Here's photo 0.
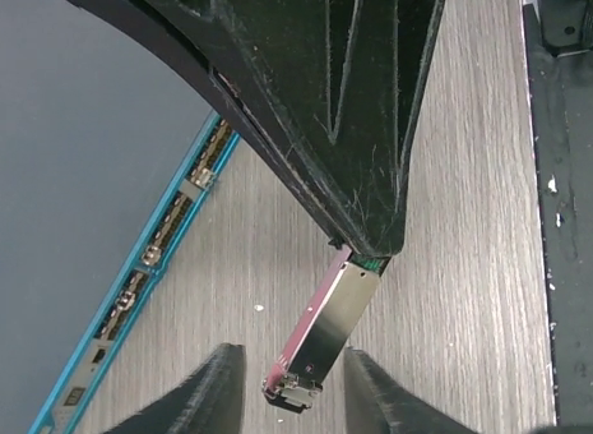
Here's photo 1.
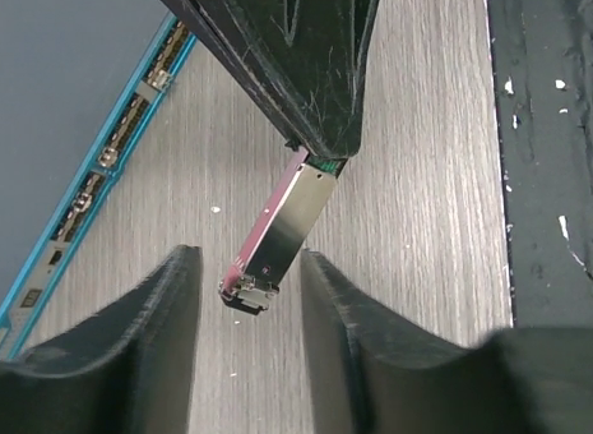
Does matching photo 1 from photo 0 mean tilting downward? Yes
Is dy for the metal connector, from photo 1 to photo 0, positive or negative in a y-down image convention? Positive
